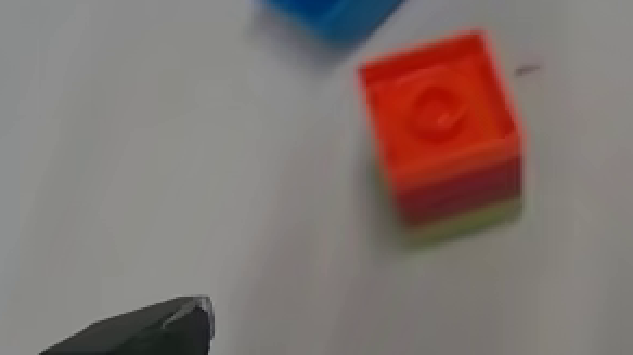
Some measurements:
Q: Would you say the red brick is wider than 70 millimetres? Yes or no?
A: No
